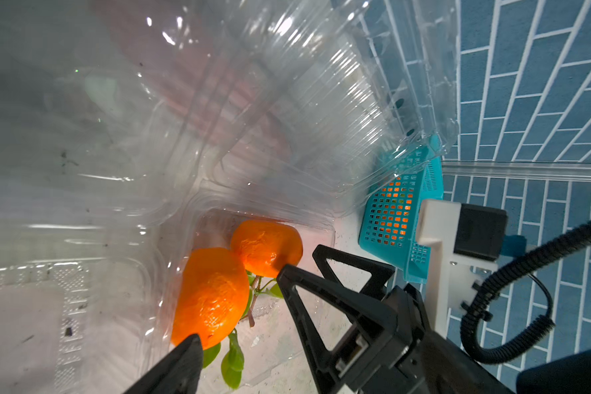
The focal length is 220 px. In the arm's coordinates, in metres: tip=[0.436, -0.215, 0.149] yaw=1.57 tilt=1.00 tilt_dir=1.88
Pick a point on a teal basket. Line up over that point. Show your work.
Teal basket: pixel (386, 235)
Spot straight below the gripper: (199, 274)
Error right in the image ≈ 0.336 m
Error up in the image ≈ -0.065 m (as if seen from straight overhead; perspective puts the point's pixel above the landing spot)
Image right, in the arm's axes = (cos(yaw), sin(yaw)) = (cos(1.57), sin(1.57)) = (0.001, 1.000)
Image up, in the arm's axes = (-sin(yaw), cos(yaw)) = (-1.000, 0.001)
Move = error right × image right + error up × image up = 0.336 × (0.001, 1.000) + (-0.065) × (-1.000, 0.001) = (0.065, 0.336) m
Goal = tip + move = (0.436, -0.215) + (0.065, 0.336) = (0.501, 0.121) m
Length of the move = √(0.065² + 0.336²) = 0.342 m
Lined up to begin with (within 0.02 m)? 0.342 ≥ 0.02, so no
